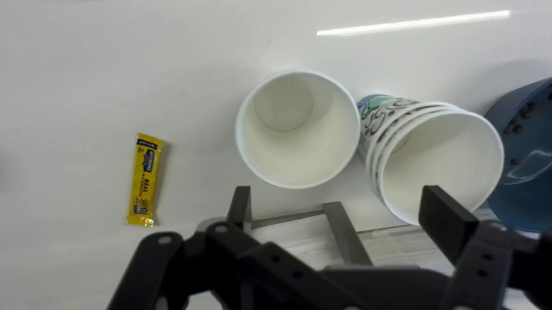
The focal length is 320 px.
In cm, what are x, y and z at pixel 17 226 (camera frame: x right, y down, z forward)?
(-29.2, 7.8, 35.5)

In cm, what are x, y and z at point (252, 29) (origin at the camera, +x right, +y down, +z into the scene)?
(-2.4, -12.0, 29.6)

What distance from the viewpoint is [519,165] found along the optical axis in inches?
14.60

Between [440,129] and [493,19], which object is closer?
[440,129]

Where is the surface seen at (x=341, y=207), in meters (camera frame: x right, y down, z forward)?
(0.074, 0.058, 0.367)

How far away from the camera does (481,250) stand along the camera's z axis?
0.094 metres

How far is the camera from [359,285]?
3.50 inches

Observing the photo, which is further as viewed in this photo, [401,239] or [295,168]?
[401,239]

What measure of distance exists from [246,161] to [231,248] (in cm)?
12.4

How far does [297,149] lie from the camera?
0.301 m

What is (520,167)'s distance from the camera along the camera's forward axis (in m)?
0.372

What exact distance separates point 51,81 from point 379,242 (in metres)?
0.390

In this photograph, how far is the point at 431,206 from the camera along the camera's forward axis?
148mm

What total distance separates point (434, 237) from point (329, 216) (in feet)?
0.699

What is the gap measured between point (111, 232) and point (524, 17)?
493 millimetres

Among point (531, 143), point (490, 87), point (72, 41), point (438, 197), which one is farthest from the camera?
point (531, 143)

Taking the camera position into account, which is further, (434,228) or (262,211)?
(262,211)

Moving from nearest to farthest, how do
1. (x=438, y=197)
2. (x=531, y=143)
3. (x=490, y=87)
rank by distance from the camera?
(x=438, y=197)
(x=490, y=87)
(x=531, y=143)

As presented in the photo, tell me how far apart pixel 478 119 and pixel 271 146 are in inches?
6.66

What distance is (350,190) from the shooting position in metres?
0.372

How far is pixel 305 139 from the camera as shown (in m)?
0.308

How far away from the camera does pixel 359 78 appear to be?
1.052ft

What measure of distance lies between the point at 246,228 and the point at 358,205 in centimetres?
27.3
